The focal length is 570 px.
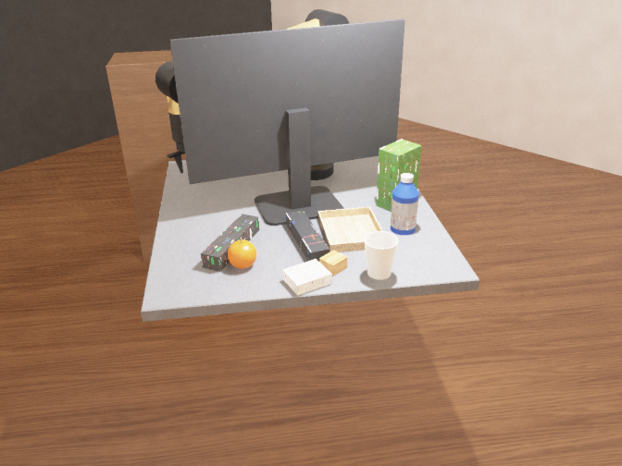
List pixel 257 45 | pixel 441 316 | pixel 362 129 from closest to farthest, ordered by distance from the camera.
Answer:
pixel 257 45, pixel 362 129, pixel 441 316

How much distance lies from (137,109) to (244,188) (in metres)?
1.11

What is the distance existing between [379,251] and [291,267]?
202mm

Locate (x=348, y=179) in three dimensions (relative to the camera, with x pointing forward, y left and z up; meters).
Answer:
(1.725, -0.113, 0.160)

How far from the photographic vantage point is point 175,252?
1.39 meters

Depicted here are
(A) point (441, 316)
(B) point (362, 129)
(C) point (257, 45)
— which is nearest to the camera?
(C) point (257, 45)

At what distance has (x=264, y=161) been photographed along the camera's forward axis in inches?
58.29

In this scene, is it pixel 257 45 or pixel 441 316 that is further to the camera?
pixel 441 316

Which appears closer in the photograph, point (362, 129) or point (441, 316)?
point (362, 129)

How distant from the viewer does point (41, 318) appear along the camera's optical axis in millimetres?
2580

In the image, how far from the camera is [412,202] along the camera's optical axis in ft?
4.59

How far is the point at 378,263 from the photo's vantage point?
125.1 cm

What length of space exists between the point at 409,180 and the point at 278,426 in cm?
110.9

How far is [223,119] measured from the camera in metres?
1.39

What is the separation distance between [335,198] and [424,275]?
16.15 inches

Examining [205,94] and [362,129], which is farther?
[362,129]

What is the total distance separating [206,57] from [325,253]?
1.727 feet

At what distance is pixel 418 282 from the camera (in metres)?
1.27

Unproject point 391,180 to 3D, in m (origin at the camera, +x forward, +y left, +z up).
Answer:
(1.502, -0.212, 0.137)

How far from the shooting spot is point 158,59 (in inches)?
98.18

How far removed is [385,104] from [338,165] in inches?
13.52

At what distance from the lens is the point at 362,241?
1.38m

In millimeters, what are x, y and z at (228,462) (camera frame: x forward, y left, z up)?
(1915, 278, -771)
